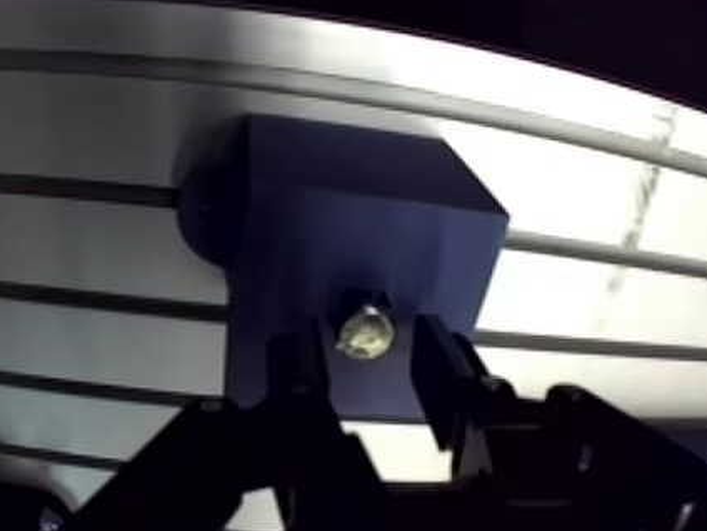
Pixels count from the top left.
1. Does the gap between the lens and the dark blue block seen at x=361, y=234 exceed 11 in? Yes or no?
No
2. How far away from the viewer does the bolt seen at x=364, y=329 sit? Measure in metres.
0.18 m
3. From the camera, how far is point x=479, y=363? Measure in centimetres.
16 cm
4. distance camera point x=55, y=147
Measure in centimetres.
22 cm
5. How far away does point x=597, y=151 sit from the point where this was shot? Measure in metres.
0.25 m
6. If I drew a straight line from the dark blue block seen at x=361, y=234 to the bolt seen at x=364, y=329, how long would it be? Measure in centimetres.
3 cm
